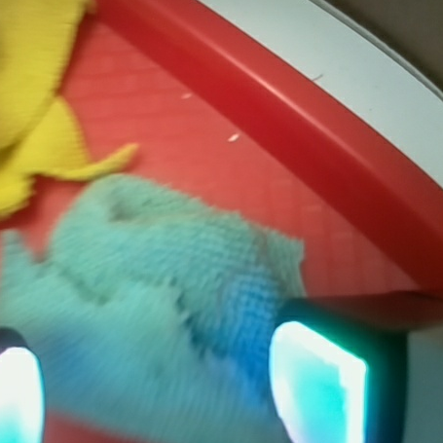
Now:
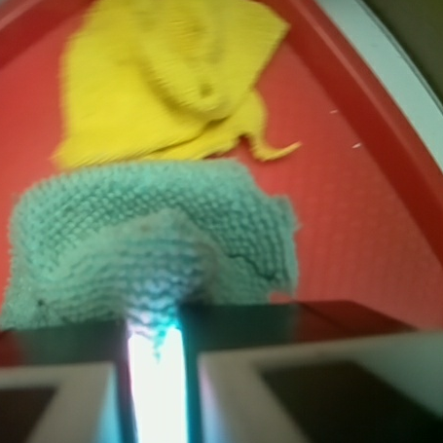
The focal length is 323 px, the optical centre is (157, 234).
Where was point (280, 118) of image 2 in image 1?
[105, 123]
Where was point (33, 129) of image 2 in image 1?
out of view
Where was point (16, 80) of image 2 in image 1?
out of view
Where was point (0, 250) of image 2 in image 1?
out of view
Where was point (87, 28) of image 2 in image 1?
out of view
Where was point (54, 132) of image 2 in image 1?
out of view
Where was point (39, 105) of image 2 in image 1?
out of view
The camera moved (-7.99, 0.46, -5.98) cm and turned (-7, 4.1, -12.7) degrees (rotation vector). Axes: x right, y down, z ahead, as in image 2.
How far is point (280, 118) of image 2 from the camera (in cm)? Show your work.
Match in image 1: (105, 123)
Lens distortion: small
Corrected for the turn = (105, 123) rotated by (7, -4.1, 12.7) degrees = (110, 63)
Shift in x = 110 - 280 = -170 px
Pixels from centre = 110 - 157 = -47 px
Depth = (focal length * move right - pixels from centre * move ahead) / shift = (323 * (-7.99) - (-47) * (-5.98)) / (-170) = (-2580.77 - 281.06) / (-170) = -2861.83 / (-170) = 16.8 cm
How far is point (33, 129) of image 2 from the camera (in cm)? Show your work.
Match in image 1: out of view, so can't triangulate
Estimated depth: about 16.1 cm
